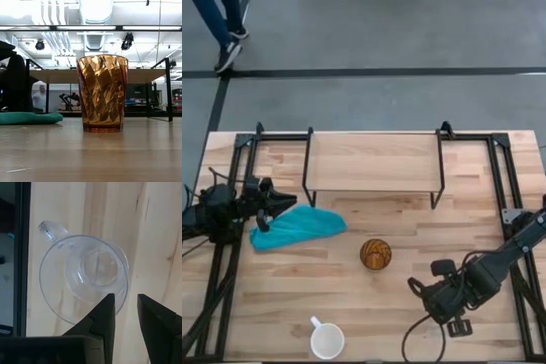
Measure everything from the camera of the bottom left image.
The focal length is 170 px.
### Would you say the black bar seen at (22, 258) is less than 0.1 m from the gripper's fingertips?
no

